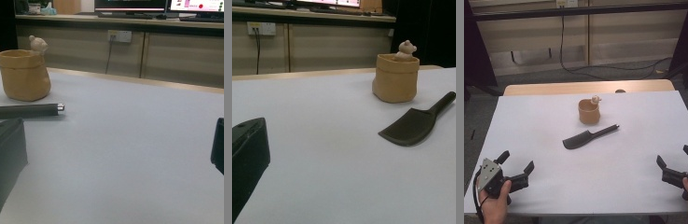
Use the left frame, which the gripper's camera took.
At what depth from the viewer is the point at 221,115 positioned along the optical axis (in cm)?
32.5

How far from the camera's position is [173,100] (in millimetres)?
370

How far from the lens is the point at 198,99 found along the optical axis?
0.378 meters

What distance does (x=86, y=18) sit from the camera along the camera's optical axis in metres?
1.479

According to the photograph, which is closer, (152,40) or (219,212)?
(219,212)

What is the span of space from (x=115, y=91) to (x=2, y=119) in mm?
206

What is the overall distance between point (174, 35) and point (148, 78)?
33.9cm

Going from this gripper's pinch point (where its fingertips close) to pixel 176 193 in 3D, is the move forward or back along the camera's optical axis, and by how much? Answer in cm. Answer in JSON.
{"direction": "forward", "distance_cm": 7.6}

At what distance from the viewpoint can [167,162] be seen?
225 mm

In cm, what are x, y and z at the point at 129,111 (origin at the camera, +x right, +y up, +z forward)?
(2.7, 0.1, 32.9)

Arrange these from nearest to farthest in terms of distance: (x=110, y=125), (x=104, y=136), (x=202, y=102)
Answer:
(x=104, y=136)
(x=110, y=125)
(x=202, y=102)

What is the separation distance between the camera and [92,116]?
31.1cm

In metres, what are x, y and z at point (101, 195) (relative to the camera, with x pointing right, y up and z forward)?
(-0.010, -0.076, 0.183)

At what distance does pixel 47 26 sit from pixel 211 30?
1.149 meters

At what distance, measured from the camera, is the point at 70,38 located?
1588 mm

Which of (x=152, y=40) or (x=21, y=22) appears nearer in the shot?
(x=152, y=40)

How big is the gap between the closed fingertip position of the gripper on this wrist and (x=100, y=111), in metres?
0.215

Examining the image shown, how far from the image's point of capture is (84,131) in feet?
0.899

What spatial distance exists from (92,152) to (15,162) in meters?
0.158

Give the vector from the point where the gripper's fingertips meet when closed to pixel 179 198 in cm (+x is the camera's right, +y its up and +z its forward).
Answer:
(5.8, -7.1, 7.2)

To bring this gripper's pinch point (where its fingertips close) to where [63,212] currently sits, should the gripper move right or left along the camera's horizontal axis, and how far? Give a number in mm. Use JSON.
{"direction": "left", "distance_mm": 42}

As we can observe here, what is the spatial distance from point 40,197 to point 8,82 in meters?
0.234

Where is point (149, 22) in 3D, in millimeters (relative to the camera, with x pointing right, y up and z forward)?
(244, 580, 1329)

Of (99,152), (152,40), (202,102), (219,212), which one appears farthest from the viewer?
(152,40)

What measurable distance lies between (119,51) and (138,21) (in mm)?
267

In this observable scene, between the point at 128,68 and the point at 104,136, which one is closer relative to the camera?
the point at 104,136

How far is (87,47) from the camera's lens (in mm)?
1582
